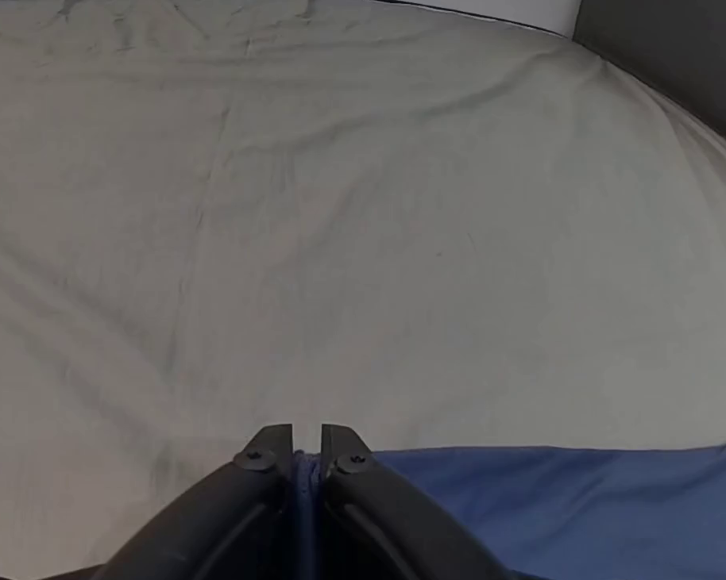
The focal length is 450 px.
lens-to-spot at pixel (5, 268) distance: 225 mm
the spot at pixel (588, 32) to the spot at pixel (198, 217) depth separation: 736 mm
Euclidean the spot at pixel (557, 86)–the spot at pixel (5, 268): 772 mm
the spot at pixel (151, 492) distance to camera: 170 mm
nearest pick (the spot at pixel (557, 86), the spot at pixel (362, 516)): the spot at pixel (362, 516)
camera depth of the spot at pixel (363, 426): 216 mm
